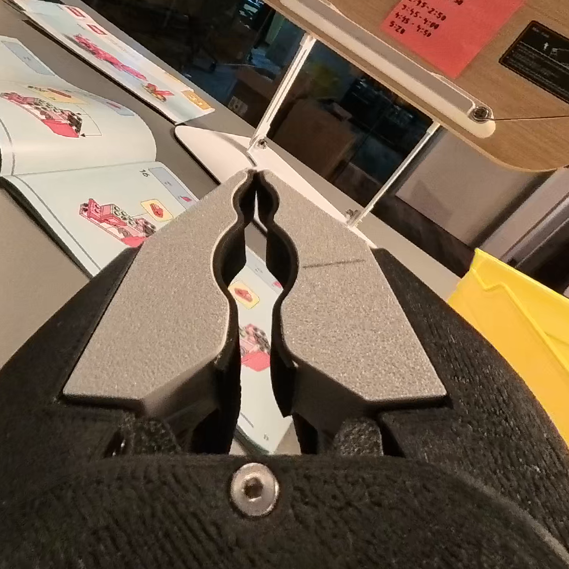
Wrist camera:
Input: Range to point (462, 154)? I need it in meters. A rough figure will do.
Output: 3.67
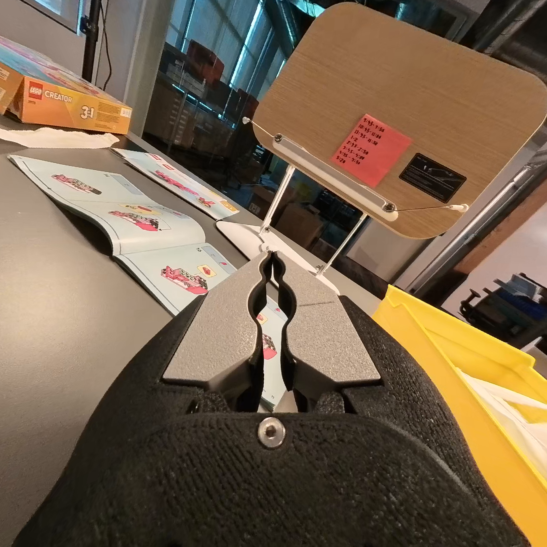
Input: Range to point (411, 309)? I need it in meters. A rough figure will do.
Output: 0.25
